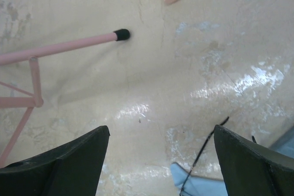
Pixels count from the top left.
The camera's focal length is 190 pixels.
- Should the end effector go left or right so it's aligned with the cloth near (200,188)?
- To line up with the cloth near (200,188), the gripper must shift right.
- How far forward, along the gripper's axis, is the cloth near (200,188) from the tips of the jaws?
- In the gripper's forward direction, the gap from the tips to the cloth near (200,188) measures 0.03 metres.
